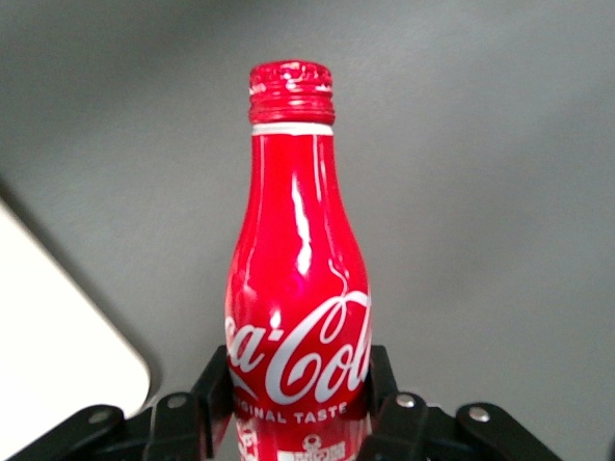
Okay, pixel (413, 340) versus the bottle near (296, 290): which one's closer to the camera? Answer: the bottle near (296, 290)
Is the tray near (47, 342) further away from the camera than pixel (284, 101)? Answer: yep
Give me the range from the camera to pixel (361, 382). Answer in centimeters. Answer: approximately 13.5 centimeters
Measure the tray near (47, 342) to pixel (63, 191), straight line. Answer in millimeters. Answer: approximately 134 millimeters
